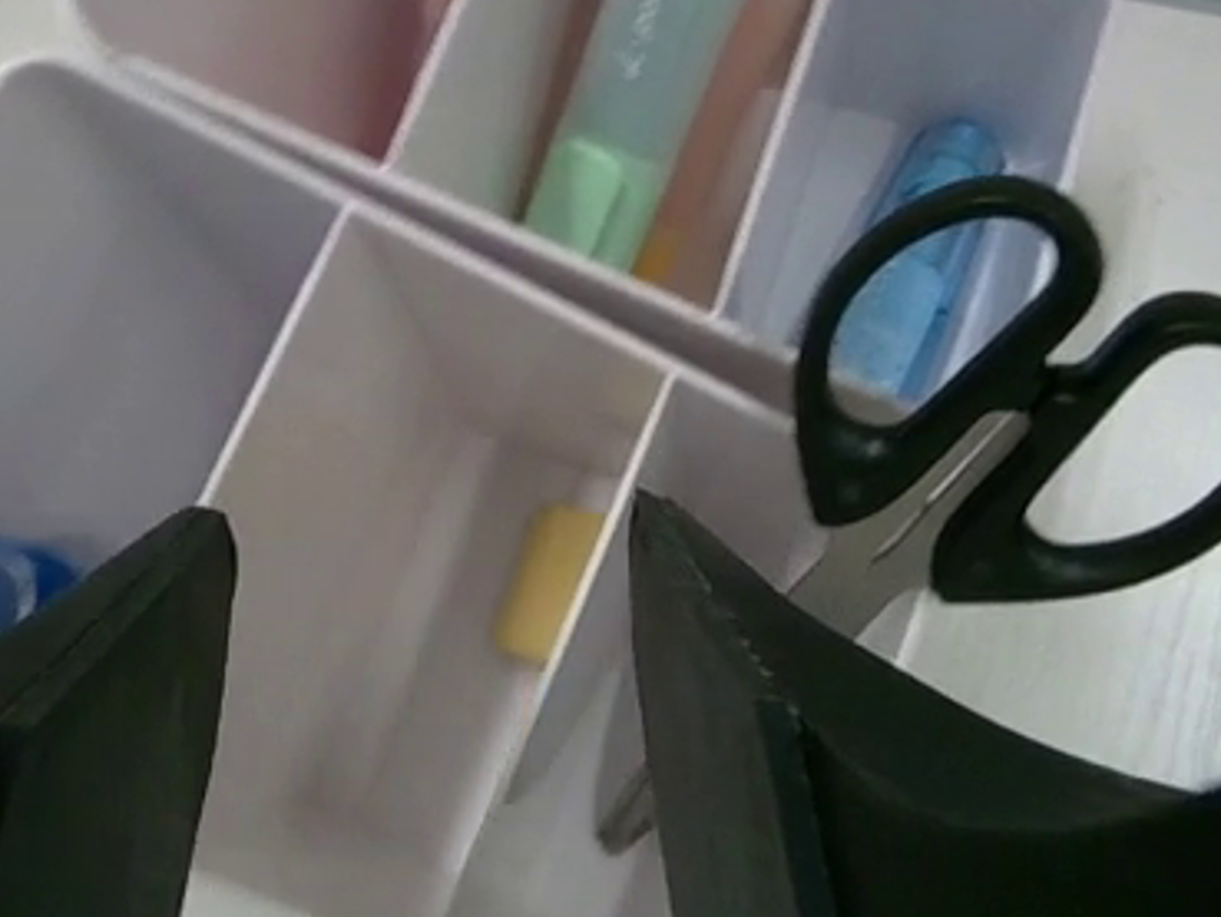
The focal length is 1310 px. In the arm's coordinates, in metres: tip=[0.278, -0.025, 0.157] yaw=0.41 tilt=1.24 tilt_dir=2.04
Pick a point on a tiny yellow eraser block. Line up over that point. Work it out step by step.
Tiny yellow eraser block: pixel (560, 534)
Going straight down, the gripper lands at: (575, 680)
Gap right in the picture ~ -0.001 m
Gap up in the picture ~ 0.030 m
Picture right, in the arm's axes = (cos(yaw), sin(yaw)) = (cos(0.41), sin(0.41)) = (0.917, 0.399)
Picture up, in the arm's axes = (-sin(yaw), cos(yaw)) = (-0.399, 0.917)
Move = gap right * picture right + gap up * picture up = -0.001 * (0.917, 0.399) + 0.030 * (-0.399, 0.917) = (-0.013, 0.027) m
New position = tip + move = (0.278, -0.025) + (-0.013, 0.027) = (0.265, 0.002) m
Distance to move = sqrt((-0.013)**2 + 0.027**2) = 0.030 m
Lined up before moving (within 0.02 m)? 0.030 >= 0.02, so no
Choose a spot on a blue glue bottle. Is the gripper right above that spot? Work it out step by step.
Blue glue bottle: pixel (891, 336)
Going straight down, the gripper lands at: (575, 680)
Gap right in the picture ~ 0.070 m
Gap up in the picture ~ 0.066 m
Picture right, in the arm's axes = (cos(yaw), sin(yaw)) = (cos(0.41), sin(0.41)) = (0.917, 0.399)
Picture up, in the arm's axes = (-sin(yaw), cos(yaw)) = (-0.399, 0.917)
Move = gap right * picture right + gap up * picture up = 0.070 * (0.917, 0.399) + 0.066 * (-0.399, 0.917) = (0.038, 0.088) m
New position = tip + move = (0.278, -0.025) + (0.038, 0.088) = (0.316, 0.063) m
Distance to move = sqrt(0.038**2 + 0.088**2) = 0.096 m
Lined up (within 0.02 m)? 0.096 >= 0.02, so no
